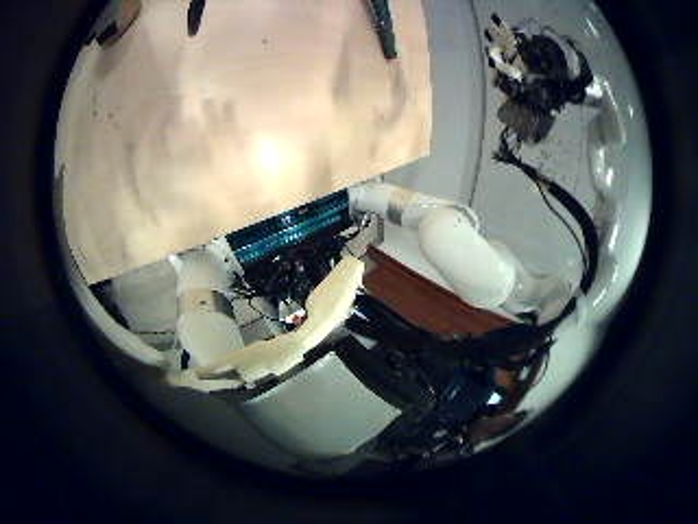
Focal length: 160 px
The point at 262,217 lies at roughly 27.8 cm from the camera.
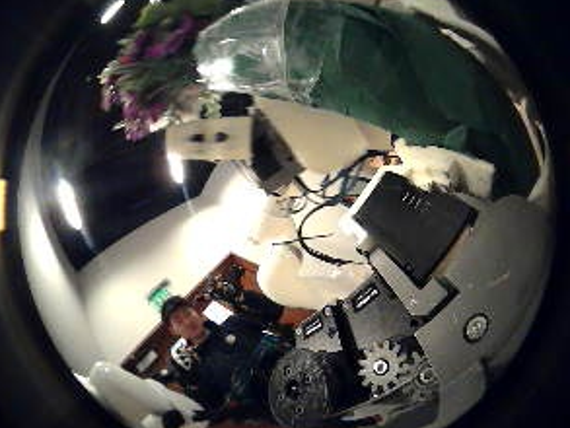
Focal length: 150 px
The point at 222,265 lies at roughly 184.5 cm from the camera.
